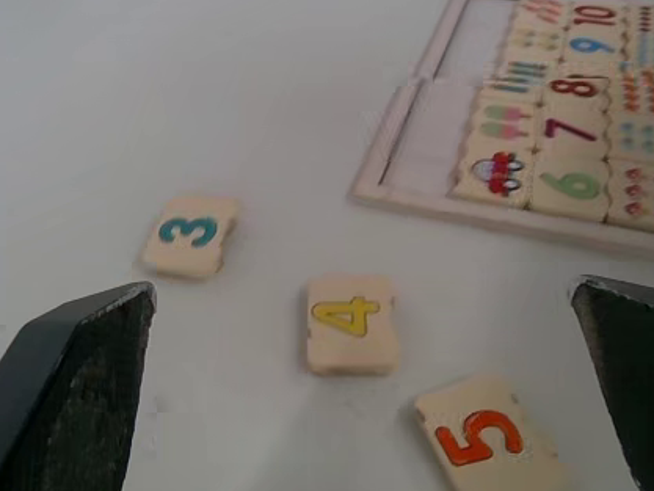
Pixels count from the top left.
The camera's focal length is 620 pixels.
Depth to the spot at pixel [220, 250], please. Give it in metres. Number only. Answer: 0.219
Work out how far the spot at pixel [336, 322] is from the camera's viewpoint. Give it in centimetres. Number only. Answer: 19.4
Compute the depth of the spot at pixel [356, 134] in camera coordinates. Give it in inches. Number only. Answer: 10.8
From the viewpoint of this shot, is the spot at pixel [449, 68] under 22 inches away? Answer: Yes
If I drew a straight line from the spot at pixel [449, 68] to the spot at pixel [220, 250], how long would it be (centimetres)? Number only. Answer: 16.3
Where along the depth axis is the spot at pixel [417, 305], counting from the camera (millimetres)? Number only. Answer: 205
